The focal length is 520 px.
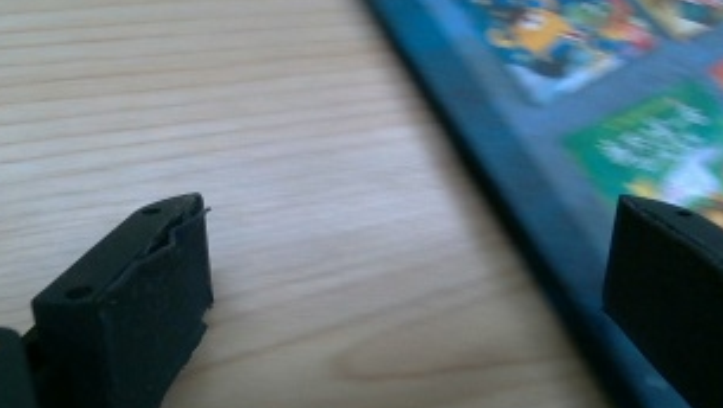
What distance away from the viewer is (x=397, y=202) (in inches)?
4.82

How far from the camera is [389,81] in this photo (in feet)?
0.454

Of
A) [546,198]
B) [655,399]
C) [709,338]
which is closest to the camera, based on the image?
[709,338]

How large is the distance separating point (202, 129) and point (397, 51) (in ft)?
0.192

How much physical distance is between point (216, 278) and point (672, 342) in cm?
8.3

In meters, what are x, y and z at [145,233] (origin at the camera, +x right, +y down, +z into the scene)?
(-0.032, 0.004, 0.075)

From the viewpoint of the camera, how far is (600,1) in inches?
5.58

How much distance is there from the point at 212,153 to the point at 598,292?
9.3cm

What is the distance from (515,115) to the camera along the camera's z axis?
0.129m

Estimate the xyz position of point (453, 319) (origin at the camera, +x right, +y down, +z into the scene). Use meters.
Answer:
(0.020, 0.025, 0.113)

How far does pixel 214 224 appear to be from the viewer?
11.2 centimetres

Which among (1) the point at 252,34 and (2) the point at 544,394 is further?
(1) the point at 252,34

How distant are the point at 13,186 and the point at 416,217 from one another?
0.289ft

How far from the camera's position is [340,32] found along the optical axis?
143 mm

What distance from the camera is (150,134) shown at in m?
0.119

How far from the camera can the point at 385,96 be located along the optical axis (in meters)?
0.136

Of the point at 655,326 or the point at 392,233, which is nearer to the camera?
the point at 655,326

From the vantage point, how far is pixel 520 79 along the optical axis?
132 millimetres

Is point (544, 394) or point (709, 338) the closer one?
point (709, 338)

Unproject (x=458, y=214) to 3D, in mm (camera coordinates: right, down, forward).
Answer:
(23, 3, 124)

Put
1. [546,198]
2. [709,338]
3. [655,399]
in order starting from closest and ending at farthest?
[709,338] < [655,399] < [546,198]

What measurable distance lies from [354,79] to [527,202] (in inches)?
2.16

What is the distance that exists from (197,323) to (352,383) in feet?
0.106
